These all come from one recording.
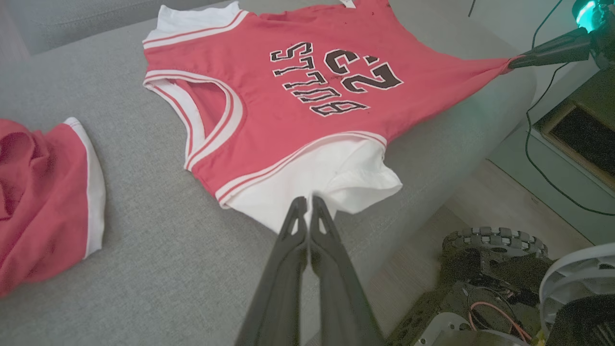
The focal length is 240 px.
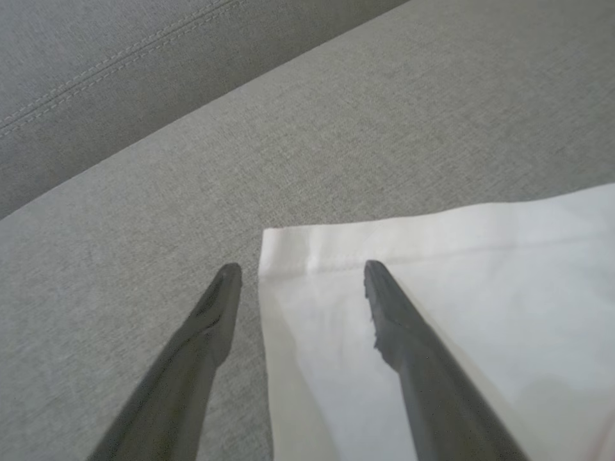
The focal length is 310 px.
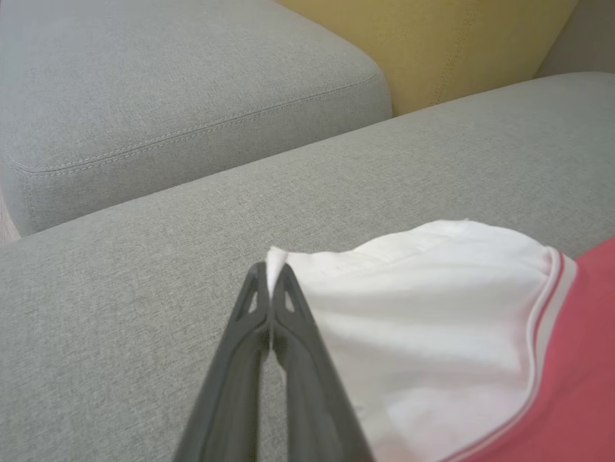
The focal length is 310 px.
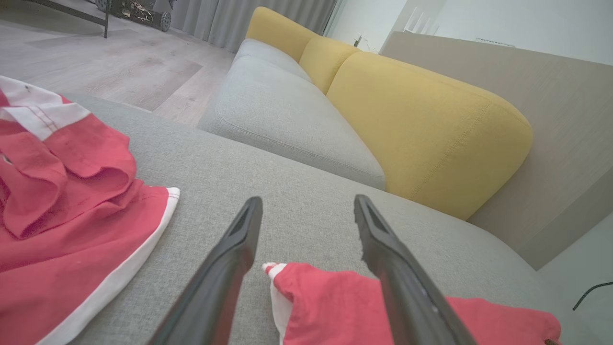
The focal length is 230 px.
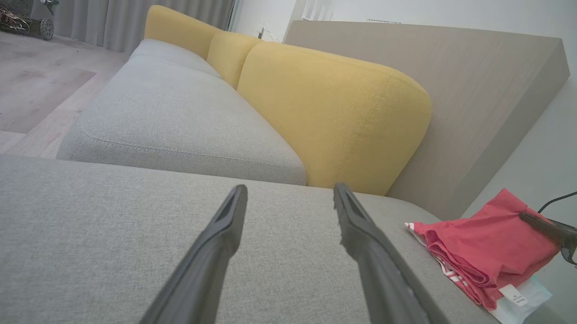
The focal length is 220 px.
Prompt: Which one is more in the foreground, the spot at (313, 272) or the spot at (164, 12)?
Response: spot at (313, 272)

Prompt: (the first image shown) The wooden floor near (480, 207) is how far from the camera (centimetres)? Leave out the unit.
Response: 73.0

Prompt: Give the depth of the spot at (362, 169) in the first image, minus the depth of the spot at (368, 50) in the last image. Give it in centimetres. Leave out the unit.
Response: -83.9

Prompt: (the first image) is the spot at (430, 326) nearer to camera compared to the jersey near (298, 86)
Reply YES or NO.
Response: NO

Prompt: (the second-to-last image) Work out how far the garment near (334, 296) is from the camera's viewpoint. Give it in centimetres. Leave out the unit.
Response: 18.4

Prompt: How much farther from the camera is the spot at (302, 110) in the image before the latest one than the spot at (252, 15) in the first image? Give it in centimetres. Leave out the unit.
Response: 41.7

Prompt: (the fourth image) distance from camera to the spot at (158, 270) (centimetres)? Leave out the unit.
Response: 16.9

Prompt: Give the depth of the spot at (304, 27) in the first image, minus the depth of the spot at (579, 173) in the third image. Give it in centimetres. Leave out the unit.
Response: 8.8

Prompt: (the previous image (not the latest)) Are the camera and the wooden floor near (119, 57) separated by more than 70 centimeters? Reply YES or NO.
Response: YES

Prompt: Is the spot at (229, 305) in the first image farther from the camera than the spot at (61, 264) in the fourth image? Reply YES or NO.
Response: YES

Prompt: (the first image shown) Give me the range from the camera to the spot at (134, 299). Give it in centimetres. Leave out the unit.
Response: 18.0

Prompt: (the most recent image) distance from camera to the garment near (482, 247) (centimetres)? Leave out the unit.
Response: 35.4

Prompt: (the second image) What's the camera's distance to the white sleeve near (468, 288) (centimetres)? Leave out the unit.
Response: 10.6

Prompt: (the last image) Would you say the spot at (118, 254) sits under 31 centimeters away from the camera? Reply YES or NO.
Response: YES

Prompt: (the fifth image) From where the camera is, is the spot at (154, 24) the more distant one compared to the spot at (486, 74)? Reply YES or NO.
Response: YES

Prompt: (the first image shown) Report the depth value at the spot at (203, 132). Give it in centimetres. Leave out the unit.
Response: 24.3

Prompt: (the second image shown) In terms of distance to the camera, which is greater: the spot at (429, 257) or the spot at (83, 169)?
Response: spot at (83, 169)

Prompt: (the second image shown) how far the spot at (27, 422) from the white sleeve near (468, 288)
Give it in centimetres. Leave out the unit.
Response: 16.2

